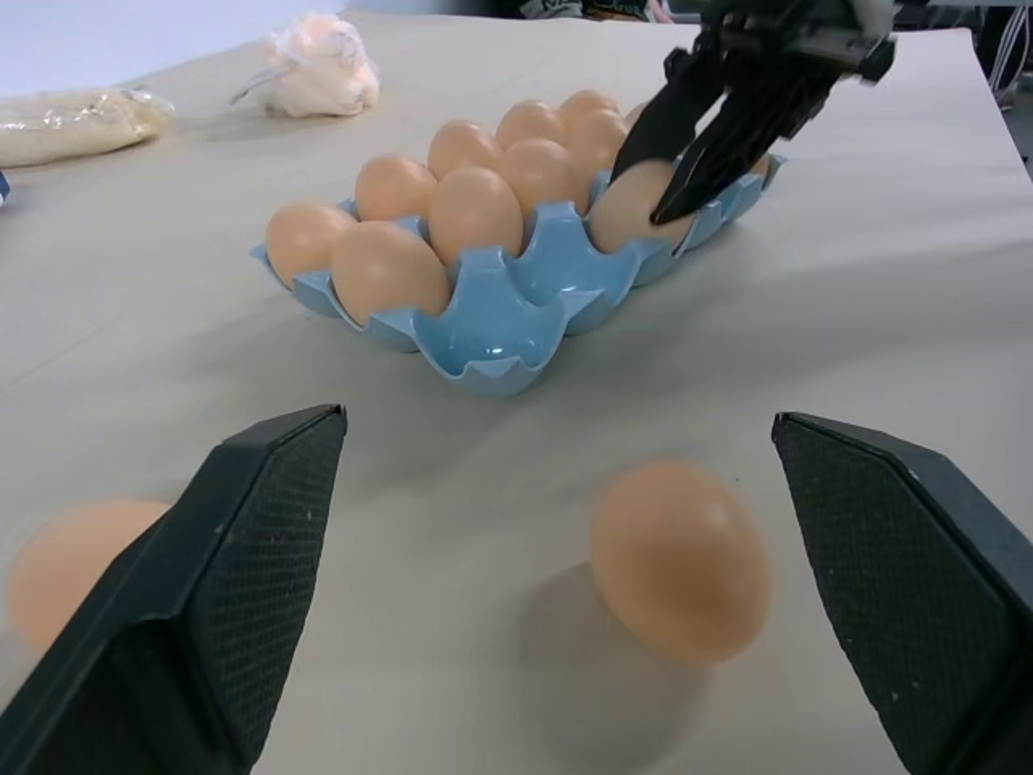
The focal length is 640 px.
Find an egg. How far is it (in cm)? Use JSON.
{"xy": [680, 557], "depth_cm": 13.6}
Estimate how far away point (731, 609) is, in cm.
12.8
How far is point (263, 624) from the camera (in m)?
0.07
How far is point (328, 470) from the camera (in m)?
0.10
